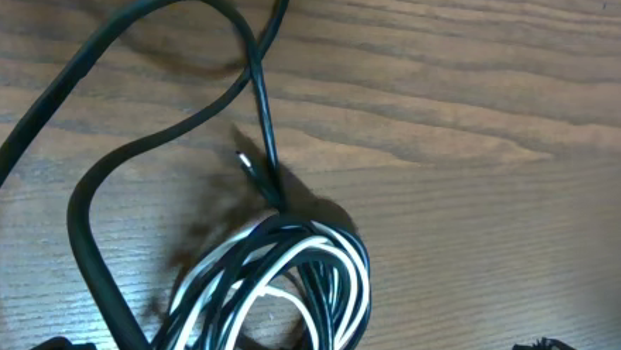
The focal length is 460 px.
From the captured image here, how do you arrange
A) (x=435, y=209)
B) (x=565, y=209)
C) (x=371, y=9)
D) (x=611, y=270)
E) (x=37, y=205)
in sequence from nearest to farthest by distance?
(x=37, y=205) → (x=371, y=9) → (x=435, y=209) → (x=565, y=209) → (x=611, y=270)

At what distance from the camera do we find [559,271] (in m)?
0.30

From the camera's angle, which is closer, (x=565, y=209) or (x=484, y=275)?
(x=484, y=275)

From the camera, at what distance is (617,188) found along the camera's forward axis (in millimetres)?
315

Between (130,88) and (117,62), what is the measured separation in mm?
11

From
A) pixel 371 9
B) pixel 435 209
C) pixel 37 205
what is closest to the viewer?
pixel 37 205

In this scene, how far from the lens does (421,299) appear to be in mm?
259

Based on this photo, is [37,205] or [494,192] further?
[494,192]

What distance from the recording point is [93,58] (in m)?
0.19

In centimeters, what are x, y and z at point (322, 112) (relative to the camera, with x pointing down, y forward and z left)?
(-3.0, 22.8, -0.6)

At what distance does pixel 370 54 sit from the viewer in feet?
0.77

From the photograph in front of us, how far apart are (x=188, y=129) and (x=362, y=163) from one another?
0.290 ft

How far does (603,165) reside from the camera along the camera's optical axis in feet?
1.01

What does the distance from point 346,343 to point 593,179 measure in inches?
8.04

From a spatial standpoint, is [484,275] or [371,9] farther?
[484,275]

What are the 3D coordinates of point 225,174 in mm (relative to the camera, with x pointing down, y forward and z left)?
(0, 211, 39)

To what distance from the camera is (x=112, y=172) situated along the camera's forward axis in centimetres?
19.3

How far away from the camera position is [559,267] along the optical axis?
30.0cm

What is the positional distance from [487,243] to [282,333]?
5.32 inches

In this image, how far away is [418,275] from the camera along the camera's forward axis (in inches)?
10.13

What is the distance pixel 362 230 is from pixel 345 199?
20mm

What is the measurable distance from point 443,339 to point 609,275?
0.14 meters

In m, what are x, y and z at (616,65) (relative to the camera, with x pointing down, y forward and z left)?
(-0.071, 0.303, -0.199)
